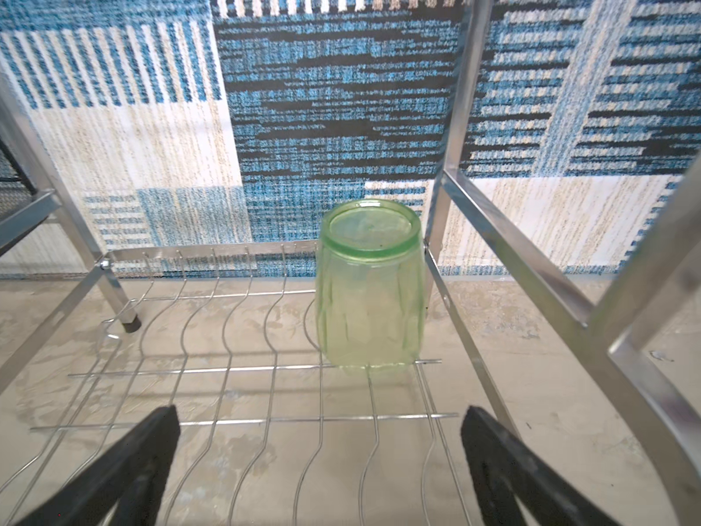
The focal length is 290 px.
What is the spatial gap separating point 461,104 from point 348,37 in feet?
0.424

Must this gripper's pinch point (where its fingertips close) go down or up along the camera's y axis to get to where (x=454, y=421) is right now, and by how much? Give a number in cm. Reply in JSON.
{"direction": "down", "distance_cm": 6.7}

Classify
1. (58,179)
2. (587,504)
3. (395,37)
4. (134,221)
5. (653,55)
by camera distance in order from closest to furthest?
(587,504)
(58,179)
(395,37)
(653,55)
(134,221)

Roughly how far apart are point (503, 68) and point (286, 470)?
14.46 inches

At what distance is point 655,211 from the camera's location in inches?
14.76

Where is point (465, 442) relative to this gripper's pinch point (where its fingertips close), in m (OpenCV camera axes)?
(0.048, 0.005, 0.007)

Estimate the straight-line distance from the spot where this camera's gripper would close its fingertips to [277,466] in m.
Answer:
0.151

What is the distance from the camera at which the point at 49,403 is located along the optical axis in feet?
0.758

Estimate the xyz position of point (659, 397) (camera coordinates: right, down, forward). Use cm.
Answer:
(8.9, 3.6, 9.6)

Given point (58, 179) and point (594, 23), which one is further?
point (594, 23)

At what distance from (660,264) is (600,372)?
0.039 meters

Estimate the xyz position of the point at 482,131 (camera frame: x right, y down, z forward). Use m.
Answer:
(0.132, -0.126, 0.318)

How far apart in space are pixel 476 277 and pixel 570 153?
0.155 m

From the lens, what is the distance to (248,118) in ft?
0.961

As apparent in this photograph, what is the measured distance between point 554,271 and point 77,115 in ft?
1.395

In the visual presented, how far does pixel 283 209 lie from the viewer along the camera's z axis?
349 mm

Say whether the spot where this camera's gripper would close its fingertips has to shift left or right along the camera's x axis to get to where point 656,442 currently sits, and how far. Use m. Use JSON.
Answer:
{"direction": "right", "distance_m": 0.095}

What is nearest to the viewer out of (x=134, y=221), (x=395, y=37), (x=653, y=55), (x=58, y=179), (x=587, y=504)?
(x=587, y=504)

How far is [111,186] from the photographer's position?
32.0 cm

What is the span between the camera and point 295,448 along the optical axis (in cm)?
21.9

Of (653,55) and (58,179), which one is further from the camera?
(653,55)

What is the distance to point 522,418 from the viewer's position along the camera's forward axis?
9.80 inches

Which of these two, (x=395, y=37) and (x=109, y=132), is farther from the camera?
(x=109, y=132)

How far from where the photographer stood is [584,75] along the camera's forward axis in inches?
11.62

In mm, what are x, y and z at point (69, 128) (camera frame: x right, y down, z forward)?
(-301, -135, 283)

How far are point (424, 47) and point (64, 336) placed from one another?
45.0 centimetres

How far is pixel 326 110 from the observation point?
0.295 meters
